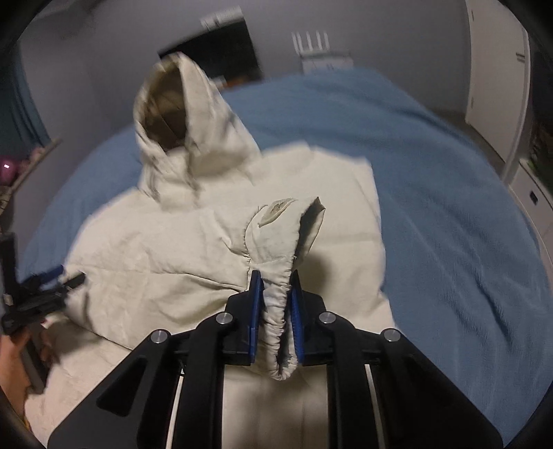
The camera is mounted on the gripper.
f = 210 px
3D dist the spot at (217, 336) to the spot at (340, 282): 13 cm
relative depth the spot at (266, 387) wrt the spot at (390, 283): -4 cm
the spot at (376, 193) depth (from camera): 23 cm
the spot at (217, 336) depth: 7 cm
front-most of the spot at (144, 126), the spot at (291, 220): the spot at (291, 220)
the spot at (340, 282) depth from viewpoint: 17 cm
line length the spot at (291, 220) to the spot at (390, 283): 13 cm
